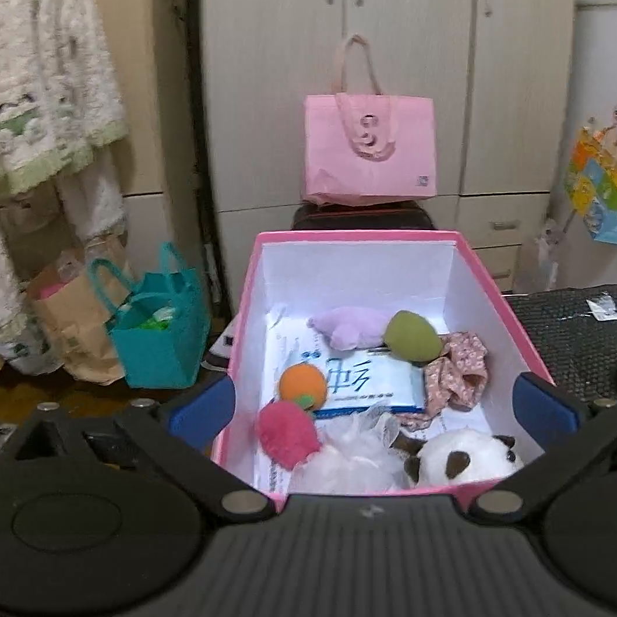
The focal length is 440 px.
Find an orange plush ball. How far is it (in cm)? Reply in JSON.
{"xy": [303, 384], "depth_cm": 32.9}
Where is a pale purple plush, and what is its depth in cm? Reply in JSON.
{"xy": [349, 328], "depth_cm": 39.0}
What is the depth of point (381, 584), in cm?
4.1
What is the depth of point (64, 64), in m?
0.751
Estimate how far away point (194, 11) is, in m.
0.917
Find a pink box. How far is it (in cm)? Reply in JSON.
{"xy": [300, 274], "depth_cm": 44.6}
